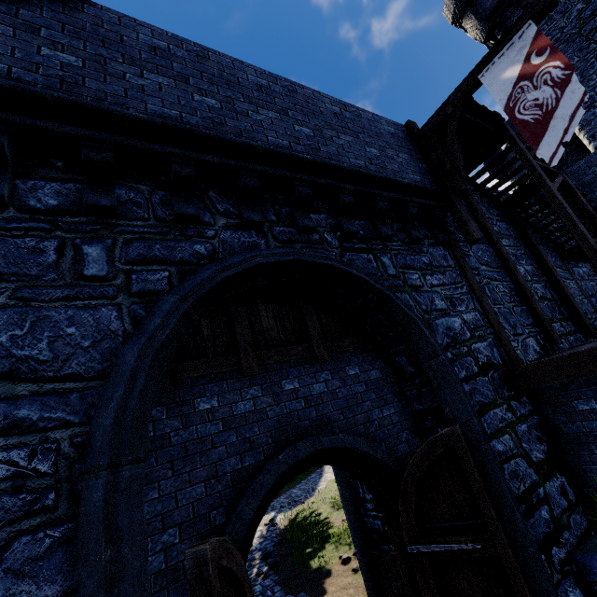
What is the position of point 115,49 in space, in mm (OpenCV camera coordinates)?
(-2713, -3679, 4418)

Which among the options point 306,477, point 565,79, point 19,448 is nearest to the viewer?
point 19,448

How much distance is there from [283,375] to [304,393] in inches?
18.6

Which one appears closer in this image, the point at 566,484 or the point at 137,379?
the point at 137,379

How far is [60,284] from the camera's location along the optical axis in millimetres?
3164

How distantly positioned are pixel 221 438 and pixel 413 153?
8.06m

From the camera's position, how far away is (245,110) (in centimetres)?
527

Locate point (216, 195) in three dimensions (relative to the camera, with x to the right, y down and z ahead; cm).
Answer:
(-129, -163, 473)

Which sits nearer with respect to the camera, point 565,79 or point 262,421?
point 262,421

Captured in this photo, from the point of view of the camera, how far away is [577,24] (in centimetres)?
1291

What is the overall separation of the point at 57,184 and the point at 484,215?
1020 cm

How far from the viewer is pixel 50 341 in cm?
291

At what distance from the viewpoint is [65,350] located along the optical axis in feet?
9.62

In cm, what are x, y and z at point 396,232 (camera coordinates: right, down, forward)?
(221, -148, 671)

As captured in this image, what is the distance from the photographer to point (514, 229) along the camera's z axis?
10180mm

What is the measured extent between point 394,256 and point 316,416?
354 cm

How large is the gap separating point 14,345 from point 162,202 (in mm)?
2401

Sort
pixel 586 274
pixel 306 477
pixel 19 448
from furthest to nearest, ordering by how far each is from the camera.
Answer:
pixel 306 477 > pixel 586 274 > pixel 19 448

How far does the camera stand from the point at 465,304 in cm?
671

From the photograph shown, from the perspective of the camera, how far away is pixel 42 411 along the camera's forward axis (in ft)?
8.71

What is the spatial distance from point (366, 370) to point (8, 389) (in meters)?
5.03

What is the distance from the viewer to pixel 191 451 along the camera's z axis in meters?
3.88

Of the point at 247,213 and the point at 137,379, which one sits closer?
the point at 137,379
